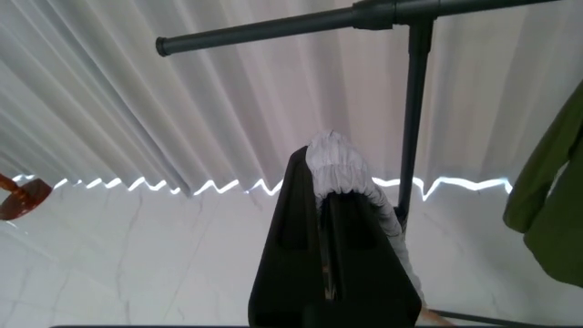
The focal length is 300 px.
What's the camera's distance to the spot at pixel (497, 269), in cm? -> 108.2 cm
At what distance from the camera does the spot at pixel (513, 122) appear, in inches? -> 41.7 in
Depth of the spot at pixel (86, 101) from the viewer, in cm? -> 139.5 cm
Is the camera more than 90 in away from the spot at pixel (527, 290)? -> Nope
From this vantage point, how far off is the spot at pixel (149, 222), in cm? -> 165.3 cm
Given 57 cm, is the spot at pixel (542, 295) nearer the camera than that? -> Nope
